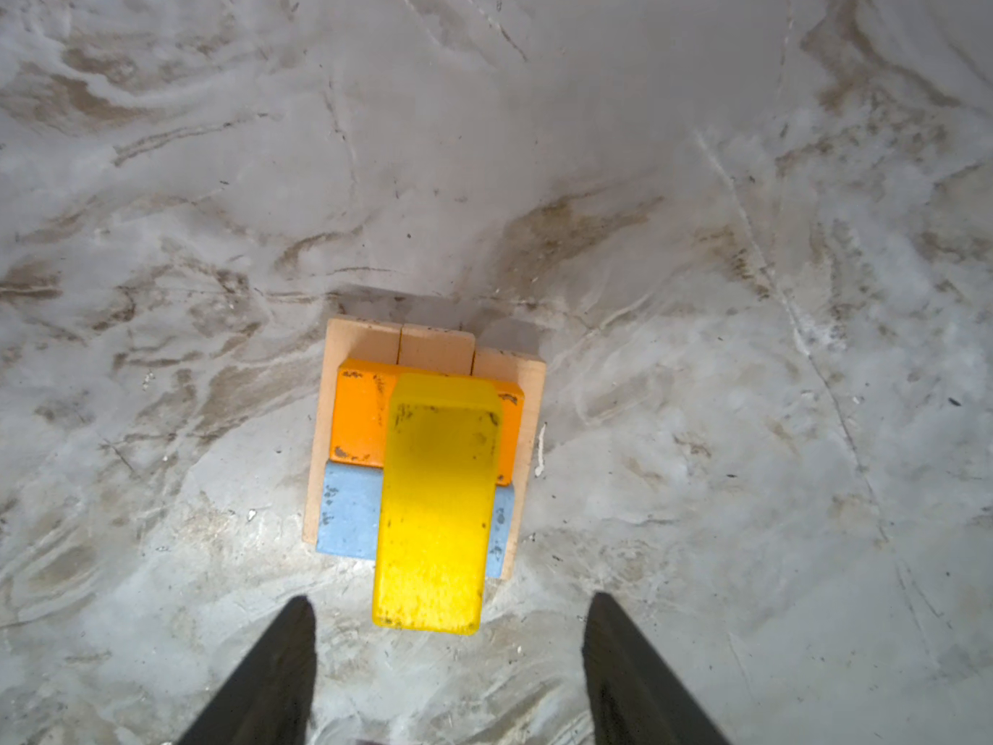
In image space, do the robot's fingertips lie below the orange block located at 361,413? yes
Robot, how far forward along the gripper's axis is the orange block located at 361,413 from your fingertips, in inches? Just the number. 2.5
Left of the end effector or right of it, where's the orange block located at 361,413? left
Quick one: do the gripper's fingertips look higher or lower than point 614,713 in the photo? higher
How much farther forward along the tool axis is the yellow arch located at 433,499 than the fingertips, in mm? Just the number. 32
